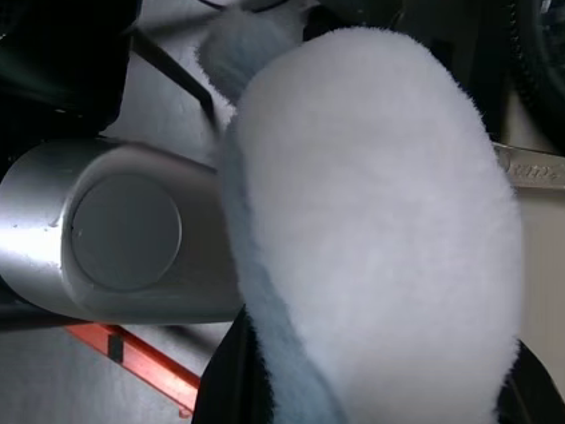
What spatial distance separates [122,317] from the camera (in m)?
0.276

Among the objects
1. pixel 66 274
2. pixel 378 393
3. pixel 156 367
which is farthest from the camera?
pixel 156 367

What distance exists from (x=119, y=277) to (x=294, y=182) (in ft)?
0.723

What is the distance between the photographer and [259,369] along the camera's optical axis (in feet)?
0.230

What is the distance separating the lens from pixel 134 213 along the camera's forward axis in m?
0.268

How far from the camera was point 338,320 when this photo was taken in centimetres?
5.9

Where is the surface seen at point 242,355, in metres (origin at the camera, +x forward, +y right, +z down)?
(0.072, -0.005, 0.020)

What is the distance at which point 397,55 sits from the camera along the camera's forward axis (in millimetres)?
71

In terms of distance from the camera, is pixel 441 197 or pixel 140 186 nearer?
pixel 441 197

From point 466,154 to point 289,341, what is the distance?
0.033m

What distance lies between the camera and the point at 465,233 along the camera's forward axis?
6.3cm

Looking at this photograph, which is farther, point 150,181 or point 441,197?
point 150,181

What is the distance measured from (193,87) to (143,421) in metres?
0.599

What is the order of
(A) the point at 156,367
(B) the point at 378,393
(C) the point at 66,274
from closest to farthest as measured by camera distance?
(B) the point at 378,393, (C) the point at 66,274, (A) the point at 156,367

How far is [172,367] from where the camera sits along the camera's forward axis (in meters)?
0.817

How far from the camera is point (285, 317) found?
0.061 metres

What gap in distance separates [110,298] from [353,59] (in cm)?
22.5

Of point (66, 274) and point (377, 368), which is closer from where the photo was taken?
point (377, 368)

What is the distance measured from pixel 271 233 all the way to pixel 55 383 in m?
1.037

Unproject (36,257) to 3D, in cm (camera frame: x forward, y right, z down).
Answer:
(25.1, -11.6, 2.2)

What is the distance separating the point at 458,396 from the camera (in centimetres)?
6.0

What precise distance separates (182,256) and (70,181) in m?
0.068

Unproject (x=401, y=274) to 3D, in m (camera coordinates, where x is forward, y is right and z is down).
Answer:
(0.060, 0.014, 0.007)
